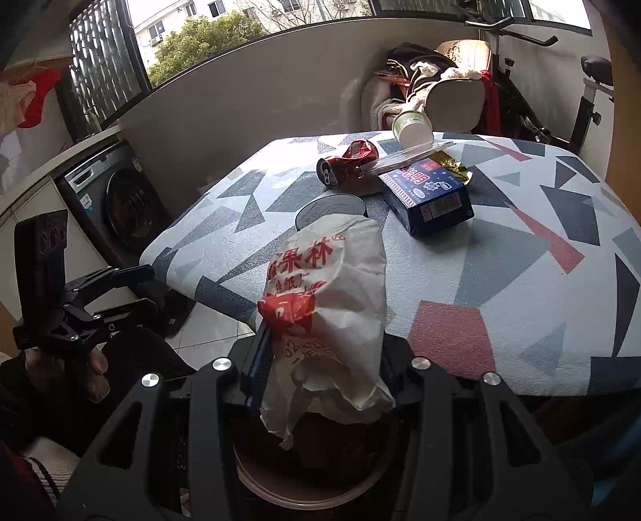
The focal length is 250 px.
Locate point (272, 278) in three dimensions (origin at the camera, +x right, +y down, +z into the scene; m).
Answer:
(-0.024, 0.011, 0.121)

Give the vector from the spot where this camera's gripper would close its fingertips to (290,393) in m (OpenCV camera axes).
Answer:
(-0.014, 0.020, -0.039)

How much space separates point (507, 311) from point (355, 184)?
0.30 m

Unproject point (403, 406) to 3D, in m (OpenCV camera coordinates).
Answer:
(0.025, 0.045, 0.061)

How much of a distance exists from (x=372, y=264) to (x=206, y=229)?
401 mm

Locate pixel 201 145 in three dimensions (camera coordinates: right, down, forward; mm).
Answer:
(-670, -626, 1165)

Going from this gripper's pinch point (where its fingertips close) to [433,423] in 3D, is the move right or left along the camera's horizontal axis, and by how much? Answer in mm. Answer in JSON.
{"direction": "right", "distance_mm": 28}

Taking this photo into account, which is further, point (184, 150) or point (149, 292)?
point (184, 150)

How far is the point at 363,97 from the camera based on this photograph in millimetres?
1098

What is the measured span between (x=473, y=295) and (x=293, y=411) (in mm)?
180

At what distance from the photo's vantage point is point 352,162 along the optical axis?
0.36m

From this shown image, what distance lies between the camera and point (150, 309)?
5.88 inches

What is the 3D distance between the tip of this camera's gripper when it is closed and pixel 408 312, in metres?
0.10

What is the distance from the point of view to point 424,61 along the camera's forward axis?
74.6 cm

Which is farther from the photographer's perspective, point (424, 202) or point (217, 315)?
point (217, 315)

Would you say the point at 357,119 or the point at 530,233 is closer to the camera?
the point at 530,233

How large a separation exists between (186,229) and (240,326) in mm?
532

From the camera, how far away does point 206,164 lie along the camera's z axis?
4.064 ft

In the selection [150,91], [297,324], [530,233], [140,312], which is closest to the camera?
[297,324]

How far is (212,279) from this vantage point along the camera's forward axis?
0.31 m

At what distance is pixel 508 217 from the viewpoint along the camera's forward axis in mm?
242

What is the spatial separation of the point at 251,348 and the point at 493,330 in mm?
183

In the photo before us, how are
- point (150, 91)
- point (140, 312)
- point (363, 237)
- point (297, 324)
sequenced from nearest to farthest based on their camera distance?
1. point (297, 324)
2. point (363, 237)
3. point (140, 312)
4. point (150, 91)

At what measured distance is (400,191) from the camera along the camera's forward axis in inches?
10.28

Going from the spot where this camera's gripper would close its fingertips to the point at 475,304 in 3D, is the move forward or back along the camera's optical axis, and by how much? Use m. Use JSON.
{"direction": "forward", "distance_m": 0.052}

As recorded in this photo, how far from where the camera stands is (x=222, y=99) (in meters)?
1.03
